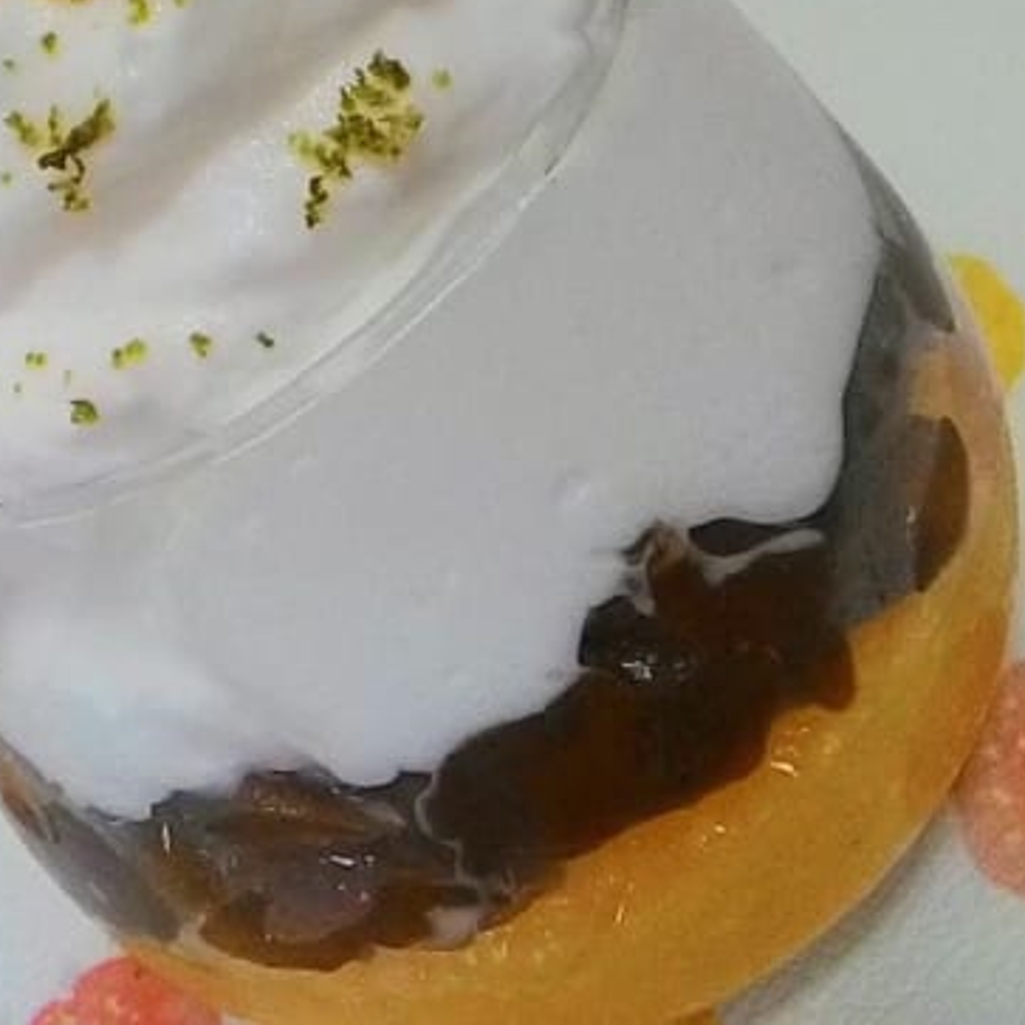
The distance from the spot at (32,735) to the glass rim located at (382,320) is 0.05m.
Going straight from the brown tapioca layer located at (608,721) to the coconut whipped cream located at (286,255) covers 0.04m.
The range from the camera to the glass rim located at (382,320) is 0.30m.
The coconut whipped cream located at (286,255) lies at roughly 0.30m from the camera.
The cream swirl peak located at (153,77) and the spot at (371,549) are 0.04m apart.
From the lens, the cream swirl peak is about 0.30m away.
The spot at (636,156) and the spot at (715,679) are 0.04m apart.
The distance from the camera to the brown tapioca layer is 0.31m.
